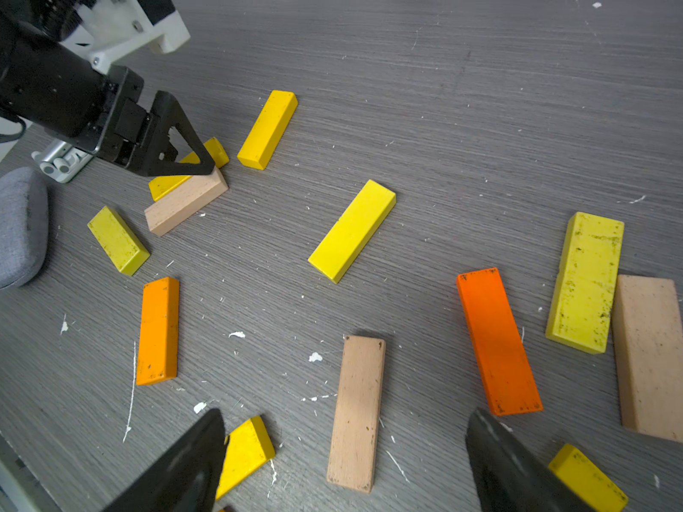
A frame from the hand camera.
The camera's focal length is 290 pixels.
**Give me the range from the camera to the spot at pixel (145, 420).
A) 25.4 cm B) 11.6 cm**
A

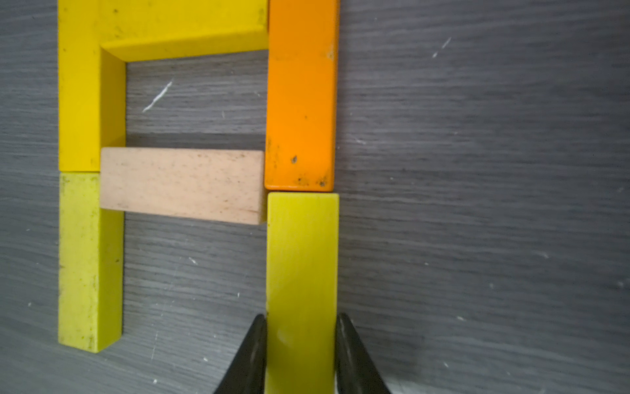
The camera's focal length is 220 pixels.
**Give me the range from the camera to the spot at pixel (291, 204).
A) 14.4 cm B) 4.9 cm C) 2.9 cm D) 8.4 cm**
D

